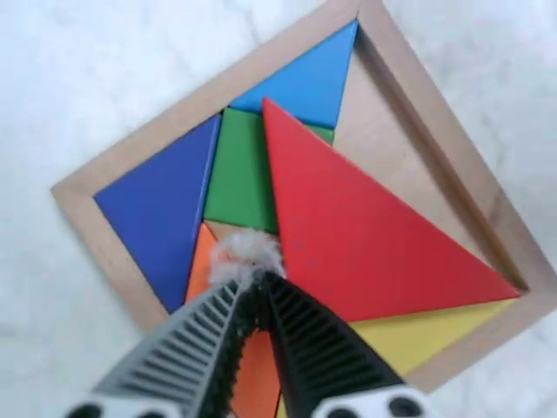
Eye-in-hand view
The depth of the dark blue triangle at pixel 161,205 is 11.9 centimetres.
From where the picture was taken, the spot at pixel 336,100 is about 11.8 centimetres away.
The camera is separated from the square wooden tray at pixel 448,144 by 12.1 centimetres.
Seen from the camera, the large red triangle at pixel 357,230 lies at a depth of 11.7 centimetres.
